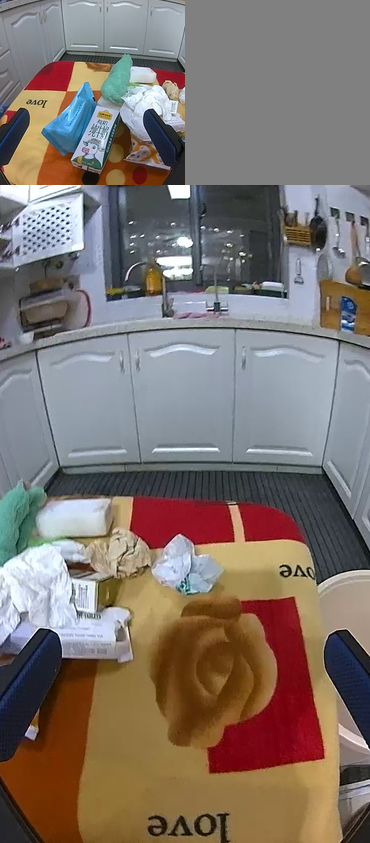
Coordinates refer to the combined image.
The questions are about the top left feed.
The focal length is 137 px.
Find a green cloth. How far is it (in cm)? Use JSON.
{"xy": [116, 83], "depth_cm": 26.6}
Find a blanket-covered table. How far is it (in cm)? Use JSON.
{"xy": [52, 167], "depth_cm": 18.4}
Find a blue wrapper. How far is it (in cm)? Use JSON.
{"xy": [70, 121], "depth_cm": 20.4}
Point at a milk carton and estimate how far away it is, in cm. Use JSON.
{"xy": [97, 136], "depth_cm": 19.8}
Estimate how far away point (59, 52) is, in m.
1.424
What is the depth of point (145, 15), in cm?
121.3
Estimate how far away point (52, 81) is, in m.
0.388
